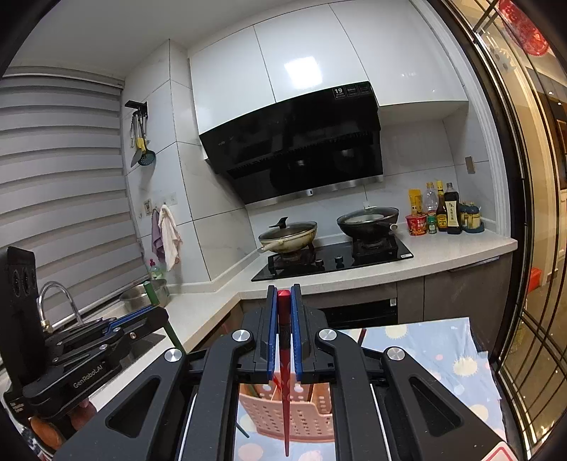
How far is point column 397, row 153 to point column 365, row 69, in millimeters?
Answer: about 580 millimeters
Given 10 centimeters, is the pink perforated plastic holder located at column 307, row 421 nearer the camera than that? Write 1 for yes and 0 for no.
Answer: 0
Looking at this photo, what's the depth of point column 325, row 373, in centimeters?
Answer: about 6.5 centimeters
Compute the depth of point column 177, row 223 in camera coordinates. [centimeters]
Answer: about 98.6 centimeters
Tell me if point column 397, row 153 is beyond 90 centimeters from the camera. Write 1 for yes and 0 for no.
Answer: 1
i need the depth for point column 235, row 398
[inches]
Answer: about 2.2 inches
